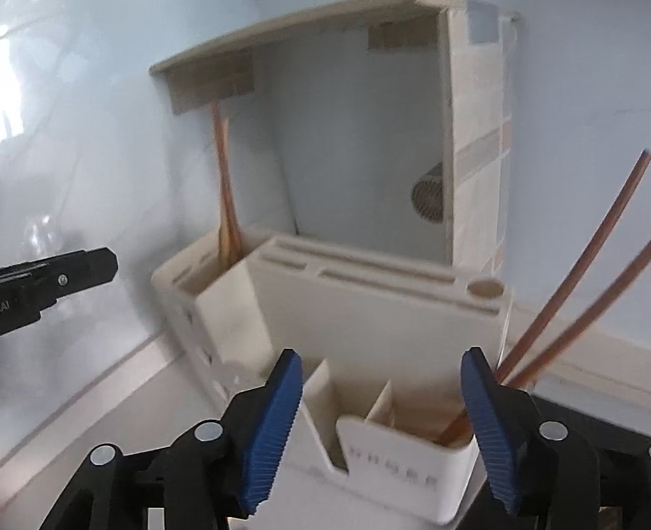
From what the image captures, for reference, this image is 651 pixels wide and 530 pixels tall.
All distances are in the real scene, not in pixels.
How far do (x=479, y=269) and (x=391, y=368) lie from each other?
0.11 m

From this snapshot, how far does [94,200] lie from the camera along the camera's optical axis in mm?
313

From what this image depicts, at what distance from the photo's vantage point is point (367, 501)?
0.24m

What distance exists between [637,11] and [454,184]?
0.615ft

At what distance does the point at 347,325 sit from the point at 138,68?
31.7 cm

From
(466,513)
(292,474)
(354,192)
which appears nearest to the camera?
(466,513)

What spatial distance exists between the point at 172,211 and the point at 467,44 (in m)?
0.33

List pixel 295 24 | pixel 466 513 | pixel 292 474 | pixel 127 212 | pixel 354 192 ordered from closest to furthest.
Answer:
pixel 295 24 < pixel 466 513 < pixel 292 474 < pixel 127 212 < pixel 354 192

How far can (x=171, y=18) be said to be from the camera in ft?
0.99

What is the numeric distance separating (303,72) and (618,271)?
1.202ft

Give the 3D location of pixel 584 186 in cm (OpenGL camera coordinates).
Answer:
(19.5, 6.2, -23.3)

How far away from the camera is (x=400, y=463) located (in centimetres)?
18.1

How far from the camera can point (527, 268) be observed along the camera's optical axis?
1.001ft

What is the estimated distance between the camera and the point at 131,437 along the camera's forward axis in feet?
1.05

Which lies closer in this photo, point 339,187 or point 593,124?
point 593,124

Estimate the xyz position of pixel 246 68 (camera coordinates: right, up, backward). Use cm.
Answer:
(-9.8, 22.4, -38.5)

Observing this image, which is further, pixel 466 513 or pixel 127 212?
pixel 127 212

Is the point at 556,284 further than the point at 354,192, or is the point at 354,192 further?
the point at 354,192

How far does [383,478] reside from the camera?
205mm

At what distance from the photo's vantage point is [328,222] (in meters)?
0.47

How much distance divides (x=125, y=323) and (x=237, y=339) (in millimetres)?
209

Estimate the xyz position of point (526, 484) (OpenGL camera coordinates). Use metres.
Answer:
(0.039, -0.045, -0.059)

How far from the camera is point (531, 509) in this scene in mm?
55
